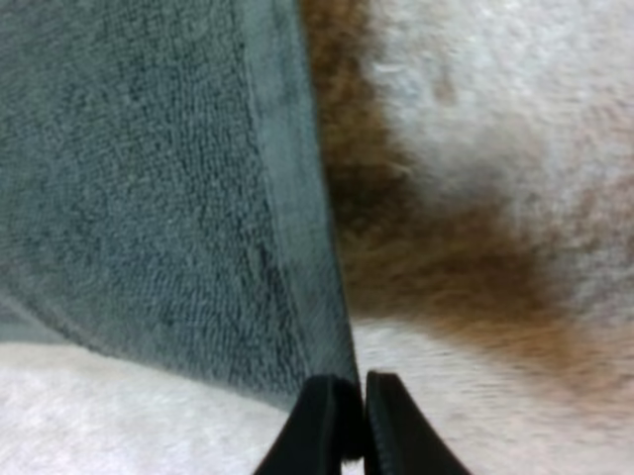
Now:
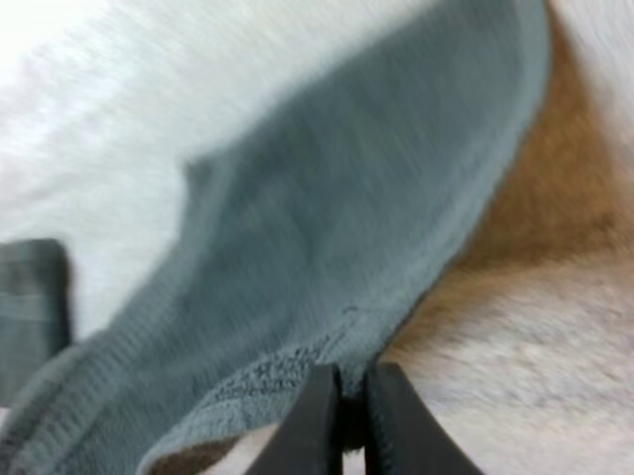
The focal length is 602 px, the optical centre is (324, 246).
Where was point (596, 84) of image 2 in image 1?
out of view
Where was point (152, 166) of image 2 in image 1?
out of view
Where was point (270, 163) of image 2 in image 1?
out of view
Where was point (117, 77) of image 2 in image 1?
out of view
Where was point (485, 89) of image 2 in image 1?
out of view
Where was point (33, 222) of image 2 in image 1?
out of view
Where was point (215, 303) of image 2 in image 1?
out of view
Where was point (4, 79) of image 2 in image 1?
out of view
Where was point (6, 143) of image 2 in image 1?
out of view
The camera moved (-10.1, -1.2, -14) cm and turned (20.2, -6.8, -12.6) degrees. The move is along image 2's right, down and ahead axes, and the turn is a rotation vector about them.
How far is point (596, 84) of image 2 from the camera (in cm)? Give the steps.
In image 1: out of view, so can't triangulate
Depth ≈ 29.5 cm
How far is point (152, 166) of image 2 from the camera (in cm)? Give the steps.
In image 1: out of view, so can't triangulate
Depth ≈ 49.2 cm
